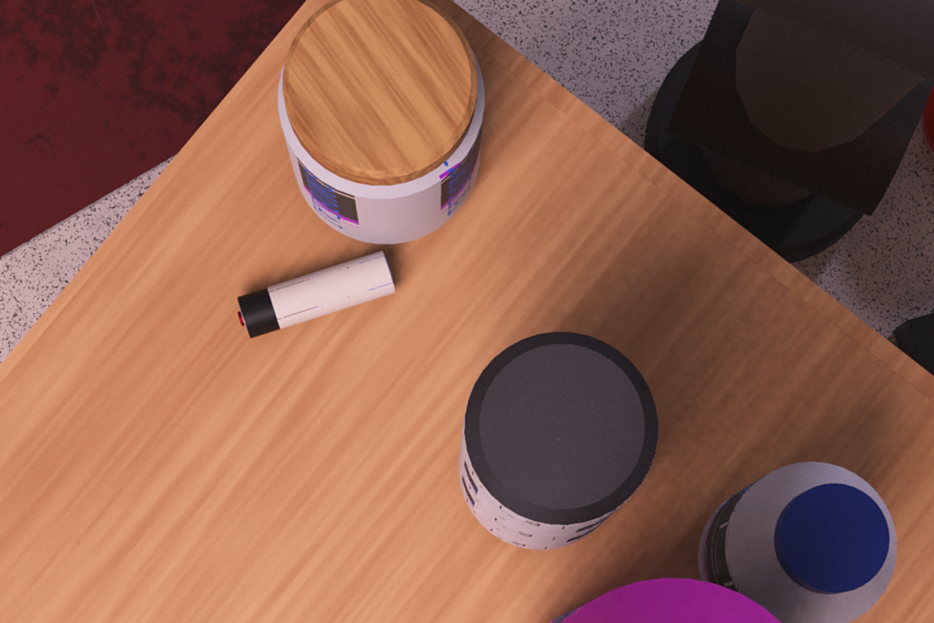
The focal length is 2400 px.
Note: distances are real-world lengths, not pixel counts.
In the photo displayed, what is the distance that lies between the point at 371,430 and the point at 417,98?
0.439ft

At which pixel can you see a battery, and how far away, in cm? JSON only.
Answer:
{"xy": [315, 295], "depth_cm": 77.6}

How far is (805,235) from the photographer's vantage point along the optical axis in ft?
4.014

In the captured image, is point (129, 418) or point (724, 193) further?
point (724, 193)

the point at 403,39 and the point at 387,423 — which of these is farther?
the point at 387,423

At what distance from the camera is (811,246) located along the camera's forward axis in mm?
1225

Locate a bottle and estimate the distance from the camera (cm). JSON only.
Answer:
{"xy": [803, 544], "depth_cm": 65.8}

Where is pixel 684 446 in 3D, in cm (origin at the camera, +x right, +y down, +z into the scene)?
(7.1, 4.4, 78.5)

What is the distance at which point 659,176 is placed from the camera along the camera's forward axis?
2.618 feet

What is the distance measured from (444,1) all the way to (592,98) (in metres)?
0.469

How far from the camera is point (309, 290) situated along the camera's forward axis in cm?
77.6

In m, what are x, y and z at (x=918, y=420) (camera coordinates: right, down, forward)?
(0.148, 0.036, 0.787)

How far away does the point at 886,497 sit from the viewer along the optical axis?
2.570ft

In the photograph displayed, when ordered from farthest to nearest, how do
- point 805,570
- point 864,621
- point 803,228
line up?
point 803,228 → point 864,621 → point 805,570

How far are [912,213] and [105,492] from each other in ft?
1.990

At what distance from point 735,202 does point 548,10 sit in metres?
0.149

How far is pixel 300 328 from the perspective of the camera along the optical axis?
31.06 inches

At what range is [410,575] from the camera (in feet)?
2.550

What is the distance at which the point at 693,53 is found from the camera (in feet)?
4.061
